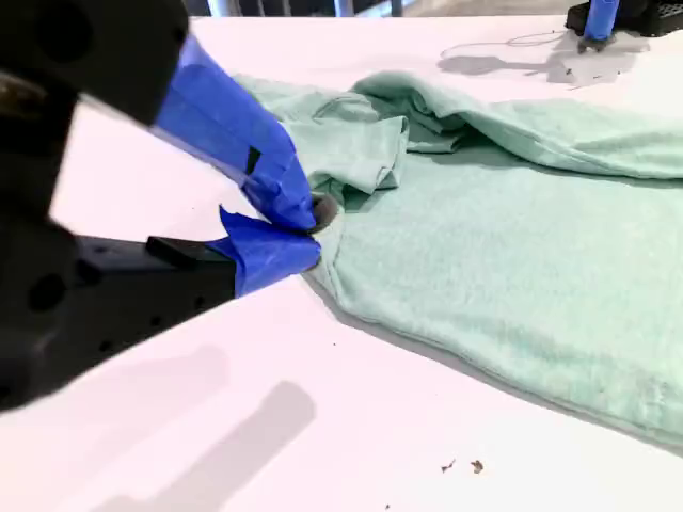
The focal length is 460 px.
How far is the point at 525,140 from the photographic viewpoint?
0.255m
